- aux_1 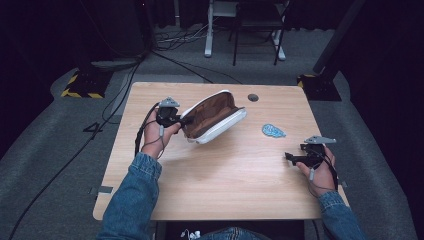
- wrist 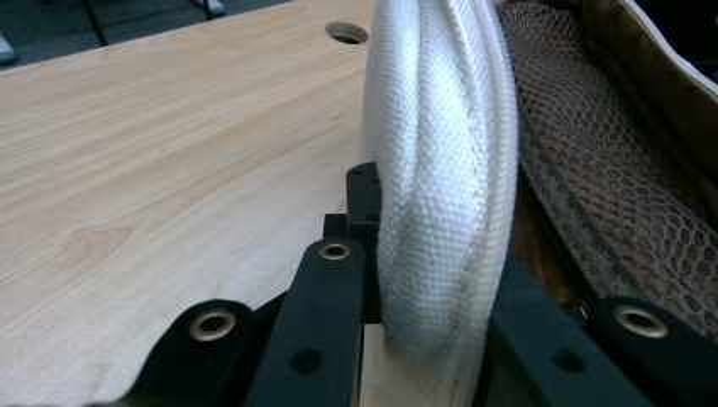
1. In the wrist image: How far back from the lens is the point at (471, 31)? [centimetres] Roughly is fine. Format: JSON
{"result_cm": 7}
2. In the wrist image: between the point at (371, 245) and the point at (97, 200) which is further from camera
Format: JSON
{"result": "point at (97, 200)"}
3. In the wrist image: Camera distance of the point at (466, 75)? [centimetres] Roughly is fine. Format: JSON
{"result_cm": 7}
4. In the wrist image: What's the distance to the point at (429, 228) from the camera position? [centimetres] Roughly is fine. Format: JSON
{"result_cm": 7}
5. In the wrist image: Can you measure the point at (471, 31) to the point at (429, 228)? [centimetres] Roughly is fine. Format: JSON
{"result_cm": 4}
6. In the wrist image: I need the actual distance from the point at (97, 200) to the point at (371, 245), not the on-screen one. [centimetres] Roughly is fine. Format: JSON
{"result_cm": 22}
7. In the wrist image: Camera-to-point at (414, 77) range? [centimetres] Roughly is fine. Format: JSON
{"result_cm": 8}
